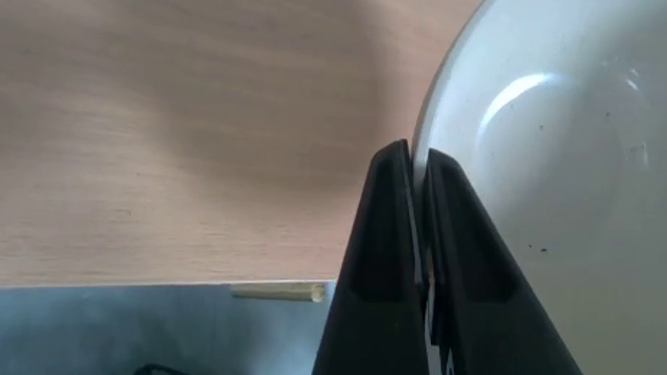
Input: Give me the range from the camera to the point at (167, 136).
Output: I'd estimate 17.1cm.
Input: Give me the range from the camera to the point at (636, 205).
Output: I'd estimate 15.6cm.
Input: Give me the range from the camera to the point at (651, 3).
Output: I'd estimate 13.0cm.
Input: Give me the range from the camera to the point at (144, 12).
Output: I'd estimate 17.5cm.
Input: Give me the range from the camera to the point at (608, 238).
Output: I'd estimate 15.7cm.
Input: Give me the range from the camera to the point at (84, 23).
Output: I'd estimate 16.3cm.
